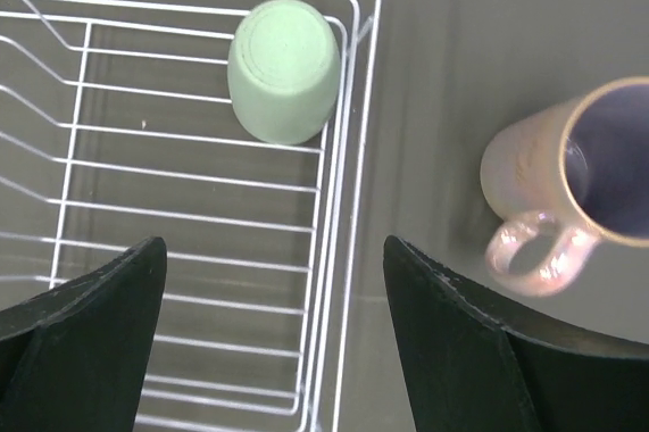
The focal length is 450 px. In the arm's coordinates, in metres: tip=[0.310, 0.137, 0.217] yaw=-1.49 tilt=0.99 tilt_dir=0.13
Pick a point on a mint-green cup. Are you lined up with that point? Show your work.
Mint-green cup: pixel (283, 63)
Going straight down, the gripper lands at: (294, 241)
Gap right in the picture: about -0.002 m
Gap up in the picture: about 0.091 m
Picture right, in the arm's axes = (cos(yaw), sin(yaw)) = (cos(-1.49), sin(-1.49)) = (0.081, -0.997)
Picture up, in the arm's axes = (-sin(yaw), cos(yaw)) = (0.997, 0.081)
Move = gap right * picture right + gap up * picture up = -0.002 * (0.081, -0.997) + 0.091 * (0.997, 0.081) = (0.091, 0.009) m
Goal = tip + move = (0.310, 0.137) + (0.091, 0.009) = (0.401, 0.146) m
Distance to move = sqrt(0.091^2 + 0.009^2) = 0.091 m
Lined up (within 0.02 m)? 0.091 >= 0.02, so no
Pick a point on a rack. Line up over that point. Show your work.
Rack: pixel (82, 133)
Going straight down, the gripper lands at: (294, 241)
Gap right in the picture: about -0.170 m
Gap up in the picture: about 0.084 m
Picture right, in the arm's axes = (cos(yaw), sin(yaw)) = (cos(-1.49), sin(-1.49)) = (0.081, -0.997)
Picture up, in the arm's axes = (-sin(yaw), cos(yaw)) = (0.997, 0.081)
Move = gap right * picture right + gap up * picture up = -0.170 * (0.081, -0.997) + 0.084 * (0.997, 0.081) = (0.070, 0.176) m
Goal = tip + move = (0.310, 0.137) + (0.070, 0.176) = (0.380, 0.313) m
Distance to move = sqrt(0.070^2 + 0.176^2) = 0.189 m
Lined up before the move (within 0.02 m)? 0.189 >= 0.02, so no
